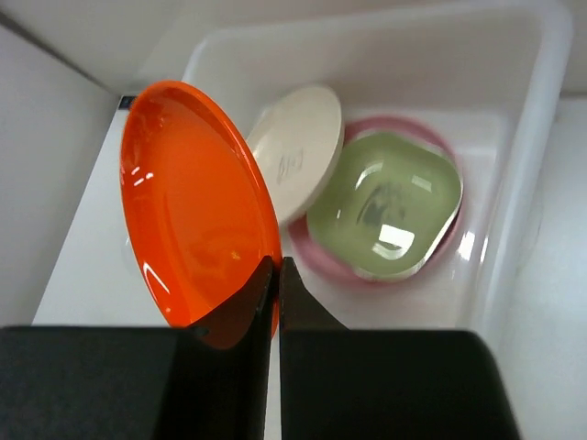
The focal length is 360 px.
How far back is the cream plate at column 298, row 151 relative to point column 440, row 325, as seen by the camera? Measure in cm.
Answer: 10.5
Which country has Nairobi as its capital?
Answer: Nairobi is the capital of Kenya.
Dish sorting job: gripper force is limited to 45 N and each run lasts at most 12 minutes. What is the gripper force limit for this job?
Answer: 45 N
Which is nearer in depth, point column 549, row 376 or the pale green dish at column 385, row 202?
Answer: point column 549, row 376
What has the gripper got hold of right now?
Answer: An orange plate or shallow dish
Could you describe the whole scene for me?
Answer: A black gripper at the bottom of the view is holding an orange dish tilted on its edge. Behind it is a white plastic bin containing cream, green and pink dishes. The surfaces around the bin are pale, and the background is a little blurry.
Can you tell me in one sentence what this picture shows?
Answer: A dark gripper holds up an orange dish beside a white bin with more colourful dishes inside.
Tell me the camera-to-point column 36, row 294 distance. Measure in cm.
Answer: 74.8
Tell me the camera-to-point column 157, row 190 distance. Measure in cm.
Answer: 22.8
